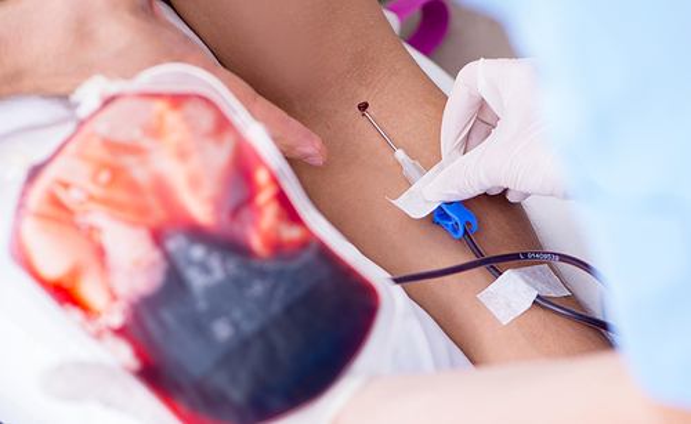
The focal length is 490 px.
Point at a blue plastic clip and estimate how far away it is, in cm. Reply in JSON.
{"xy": [455, 218], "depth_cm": 29.8}
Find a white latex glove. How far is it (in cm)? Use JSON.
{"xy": [495, 136], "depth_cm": 30.2}
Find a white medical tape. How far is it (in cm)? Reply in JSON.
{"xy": [520, 290], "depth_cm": 29.1}
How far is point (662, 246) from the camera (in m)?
0.163
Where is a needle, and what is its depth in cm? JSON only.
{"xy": [398, 153], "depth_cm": 31.9}
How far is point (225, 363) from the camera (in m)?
0.186
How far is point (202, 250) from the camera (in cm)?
19.1
